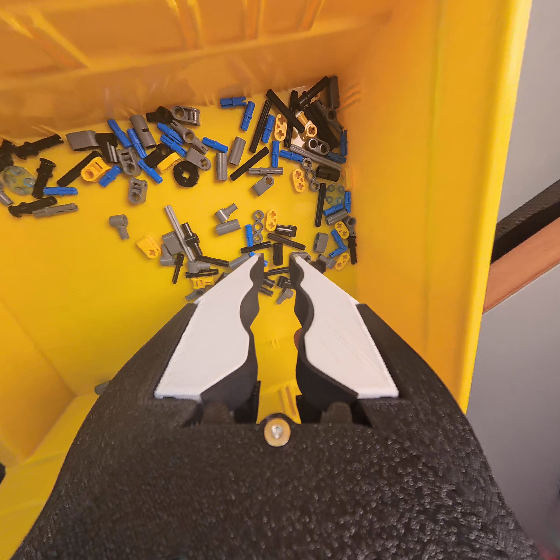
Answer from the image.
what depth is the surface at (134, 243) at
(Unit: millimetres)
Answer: 164 millimetres
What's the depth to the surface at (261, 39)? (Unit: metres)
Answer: 0.100 metres
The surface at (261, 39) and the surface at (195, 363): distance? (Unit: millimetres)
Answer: 132 millimetres
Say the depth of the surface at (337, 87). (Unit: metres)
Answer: 0.148 metres
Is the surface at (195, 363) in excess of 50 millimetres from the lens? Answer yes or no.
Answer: Yes
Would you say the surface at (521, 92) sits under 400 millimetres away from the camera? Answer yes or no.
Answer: Yes
